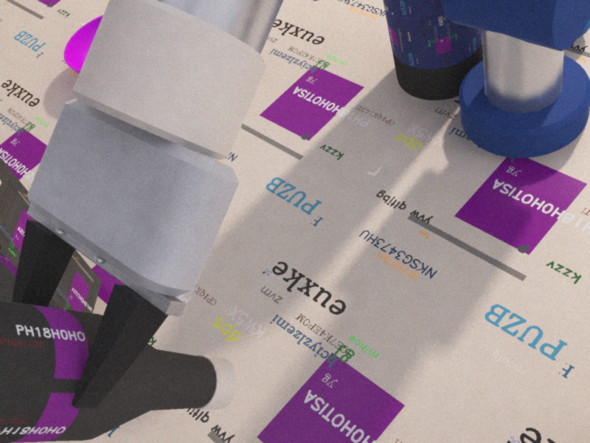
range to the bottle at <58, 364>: 30.9 cm
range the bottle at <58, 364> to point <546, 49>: 44.7 cm
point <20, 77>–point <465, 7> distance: 59.0 cm
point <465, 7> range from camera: 56.3 cm
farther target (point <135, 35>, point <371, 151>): point <371, 151>
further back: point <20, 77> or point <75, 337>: point <20, 77>
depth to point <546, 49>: 58.0 cm
